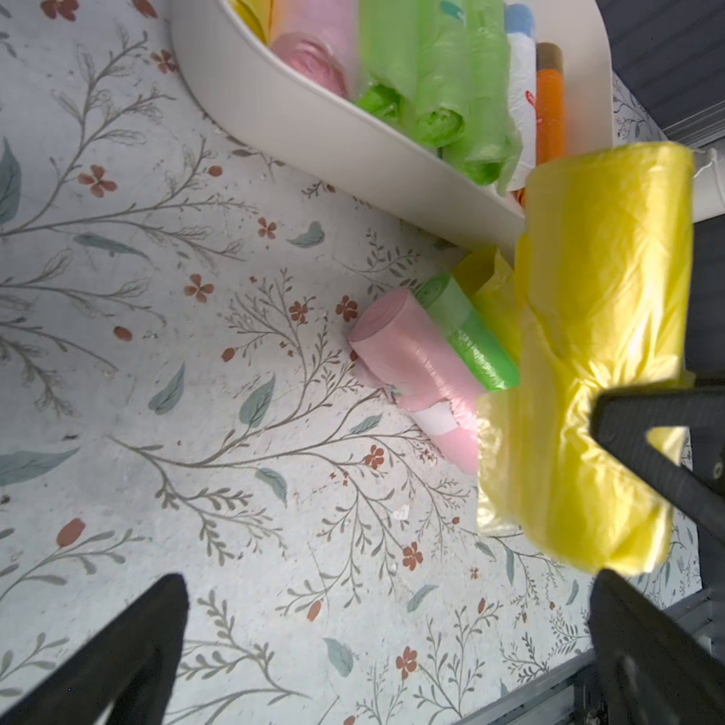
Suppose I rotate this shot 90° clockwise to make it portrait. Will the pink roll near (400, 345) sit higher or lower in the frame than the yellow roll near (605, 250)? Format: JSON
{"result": "higher"}
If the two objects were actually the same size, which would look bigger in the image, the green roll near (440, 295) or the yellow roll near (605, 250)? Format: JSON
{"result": "the yellow roll"}
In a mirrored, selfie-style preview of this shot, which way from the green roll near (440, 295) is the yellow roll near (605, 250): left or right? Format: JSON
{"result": "left"}
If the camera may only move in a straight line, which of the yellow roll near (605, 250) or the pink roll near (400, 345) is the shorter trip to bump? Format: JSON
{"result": "the yellow roll"}
